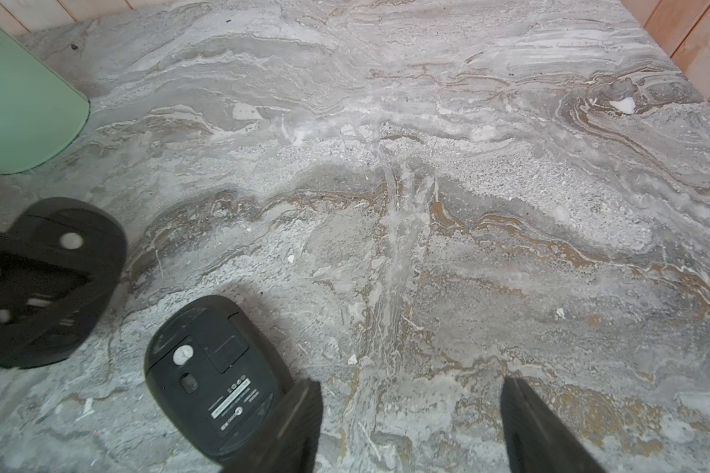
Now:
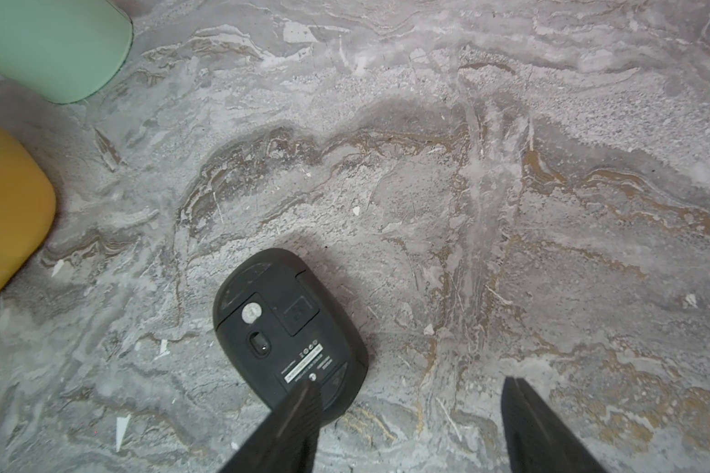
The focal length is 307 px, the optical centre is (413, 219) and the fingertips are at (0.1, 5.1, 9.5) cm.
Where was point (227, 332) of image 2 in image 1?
[157, 376]
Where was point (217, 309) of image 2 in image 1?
[149, 355]
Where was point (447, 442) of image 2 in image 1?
[368, 464]
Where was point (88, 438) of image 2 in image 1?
out of view
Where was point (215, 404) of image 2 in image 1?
[139, 459]
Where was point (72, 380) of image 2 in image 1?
out of view
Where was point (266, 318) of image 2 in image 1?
[197, 359]
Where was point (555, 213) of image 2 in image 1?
[456, 250]
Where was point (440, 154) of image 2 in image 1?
[364, 208]
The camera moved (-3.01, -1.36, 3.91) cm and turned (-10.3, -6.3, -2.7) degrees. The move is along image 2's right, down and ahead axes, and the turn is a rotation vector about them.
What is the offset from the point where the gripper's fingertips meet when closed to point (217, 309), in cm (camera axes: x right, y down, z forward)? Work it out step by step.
Same point in image 1: (149, 355)
Lens distortion: small, but non-square pixels can throw off triangulation
Estimated depth ≈ 17.1 cm
Right of the camera ≈ -10.9 cm
Down from the camera ≈ 4.7 cm
From the fingertips = (right, down, depth) - fingertips = (-10.9, 4.7, 17.1) - (0.1, 5.1, 9.5) = (-11.0, -0.4, 7.6) cm
If I closed now, would that point be between the fingertips? no
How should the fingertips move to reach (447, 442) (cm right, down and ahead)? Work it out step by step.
Same point in image 1: (368, 464)
Lens distortion: small
Without the rotation = (368, 464) rotated by (10.3, 6.3, 2.7) degrees = (396, 381)
Shift in y = 381 - 442 = -61 px
Pixels from centre = 381 - 219 = 162 px
Depth = (focal length · move down - pixels from centre · move ahead) / shift = (307 · (-1.36) - 162 · 3.91) / (-61) = (-417.52 - 633.42) / (-61) = -1050.94 / (-61) = 17.2 cm
Right of the camera ≈ 1.9 cm
Down from the camera ≈ 11.7 cm
From the fingertips = (right, down, depth) - fingertips = (1.9, 11.7, 17.2) - (0.1, 5.1, 9.5) = (1.8, 6.6, 7.7) cm
If I closed now, would that point be between the fingertips? no
